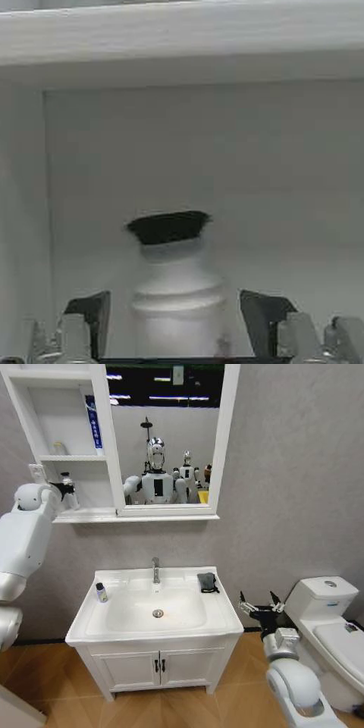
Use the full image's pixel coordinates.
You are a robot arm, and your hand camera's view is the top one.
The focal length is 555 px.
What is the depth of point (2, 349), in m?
0.196
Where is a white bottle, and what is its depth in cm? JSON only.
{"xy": [174, 294], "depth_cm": 20.3}
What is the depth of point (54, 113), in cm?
26.4
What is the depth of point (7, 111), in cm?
21.4
